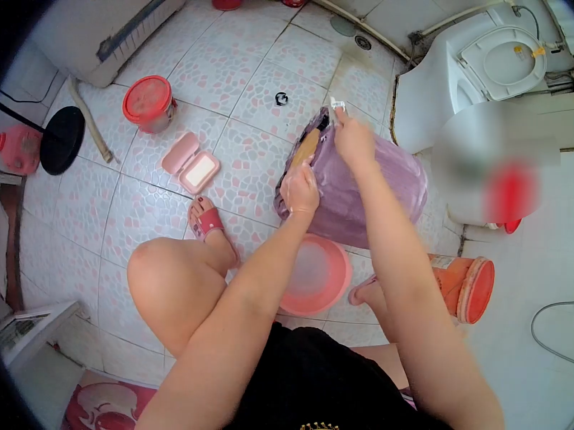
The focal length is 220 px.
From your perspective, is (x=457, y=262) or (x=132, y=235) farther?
(x=457, y=262)

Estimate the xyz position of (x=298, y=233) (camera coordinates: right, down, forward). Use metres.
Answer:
(0.021, 0.034, 0.407)

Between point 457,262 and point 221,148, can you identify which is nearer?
point 221,148

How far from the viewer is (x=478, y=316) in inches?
25.32

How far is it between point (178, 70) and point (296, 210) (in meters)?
0.662

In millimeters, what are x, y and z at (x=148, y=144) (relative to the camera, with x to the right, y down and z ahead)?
(-451, -226, 586)

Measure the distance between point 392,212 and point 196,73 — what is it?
0.764m

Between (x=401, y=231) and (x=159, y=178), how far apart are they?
664 mm

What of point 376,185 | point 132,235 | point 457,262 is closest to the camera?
point 376,185

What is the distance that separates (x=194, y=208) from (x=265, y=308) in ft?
1.471

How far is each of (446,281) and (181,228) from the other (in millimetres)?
1065

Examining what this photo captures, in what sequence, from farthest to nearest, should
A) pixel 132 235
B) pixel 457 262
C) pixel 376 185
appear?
pixel 457 262, pixel 132 235, pixel 376 185

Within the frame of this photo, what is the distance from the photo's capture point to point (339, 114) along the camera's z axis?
1.325 feet

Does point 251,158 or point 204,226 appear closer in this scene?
point 204,226

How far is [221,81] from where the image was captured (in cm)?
65.1

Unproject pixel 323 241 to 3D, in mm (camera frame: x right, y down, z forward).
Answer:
(121, 87, 719)

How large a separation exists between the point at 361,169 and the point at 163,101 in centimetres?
55.7

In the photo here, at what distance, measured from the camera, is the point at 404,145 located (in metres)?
0.904

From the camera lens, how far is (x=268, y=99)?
2.323 ft

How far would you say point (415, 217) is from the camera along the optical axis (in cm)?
51.3

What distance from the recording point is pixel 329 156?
0.440 m

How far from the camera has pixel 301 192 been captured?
0.434 metres

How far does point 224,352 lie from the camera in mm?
197
